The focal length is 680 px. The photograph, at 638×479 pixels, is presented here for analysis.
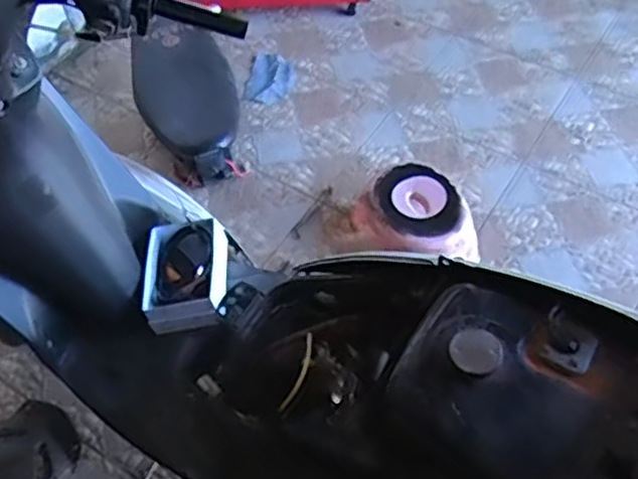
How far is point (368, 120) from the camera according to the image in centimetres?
206.0

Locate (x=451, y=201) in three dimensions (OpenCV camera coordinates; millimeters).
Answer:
(322, -92, 1652)

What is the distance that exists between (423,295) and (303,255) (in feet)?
2.650

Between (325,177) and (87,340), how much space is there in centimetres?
88.2

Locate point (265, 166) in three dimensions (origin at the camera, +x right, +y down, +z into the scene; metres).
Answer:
(-0.154, -0.209, 1.939)

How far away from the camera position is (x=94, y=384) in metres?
1.240

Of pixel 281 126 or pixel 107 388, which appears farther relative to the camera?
pixel 281 126

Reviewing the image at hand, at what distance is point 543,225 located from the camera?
179.5cm

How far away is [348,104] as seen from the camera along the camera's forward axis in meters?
2.109

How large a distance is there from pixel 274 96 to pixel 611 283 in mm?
1115

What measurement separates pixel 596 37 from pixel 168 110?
5.020ft

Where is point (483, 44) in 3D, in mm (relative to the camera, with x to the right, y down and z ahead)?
(575, -680, 2369)

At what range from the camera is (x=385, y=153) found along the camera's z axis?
194.3cm

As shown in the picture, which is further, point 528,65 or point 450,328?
point 528,65

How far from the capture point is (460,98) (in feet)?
7.057

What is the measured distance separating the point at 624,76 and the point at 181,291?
1.727m

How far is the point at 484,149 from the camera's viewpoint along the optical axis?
198.3 centimetres

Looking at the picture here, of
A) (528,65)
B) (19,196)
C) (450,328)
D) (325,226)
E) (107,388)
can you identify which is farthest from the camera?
(528,65)

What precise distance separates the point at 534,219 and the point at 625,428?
3.943 feet

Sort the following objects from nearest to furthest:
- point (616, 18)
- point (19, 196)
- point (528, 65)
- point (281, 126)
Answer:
point (19, 196) → point (281, 126) → point (528, 65) → point (616, 18)

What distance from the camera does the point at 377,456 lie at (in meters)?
0.762

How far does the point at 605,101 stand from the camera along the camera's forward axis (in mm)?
2170

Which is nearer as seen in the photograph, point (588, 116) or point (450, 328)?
point (450, 328)
